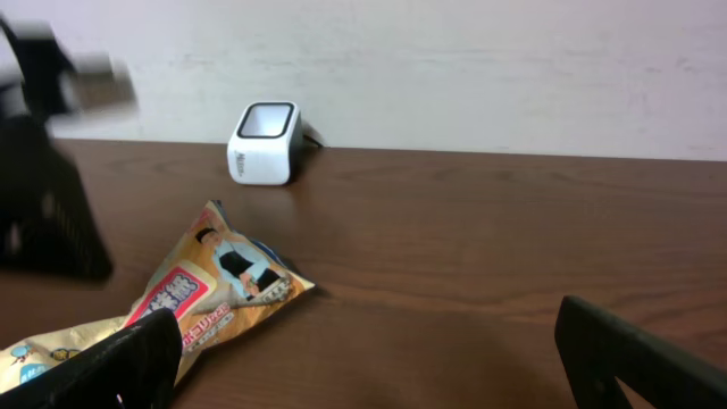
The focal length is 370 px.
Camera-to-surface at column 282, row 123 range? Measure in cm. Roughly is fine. 52 cm
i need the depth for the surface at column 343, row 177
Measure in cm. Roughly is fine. 53 cm
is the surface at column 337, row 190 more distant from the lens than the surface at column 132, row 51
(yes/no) no
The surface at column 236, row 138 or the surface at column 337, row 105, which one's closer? the surface at column 236, row 138
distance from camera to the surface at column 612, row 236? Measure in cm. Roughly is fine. 39 cm
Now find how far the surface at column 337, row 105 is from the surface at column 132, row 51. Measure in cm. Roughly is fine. 35 cm
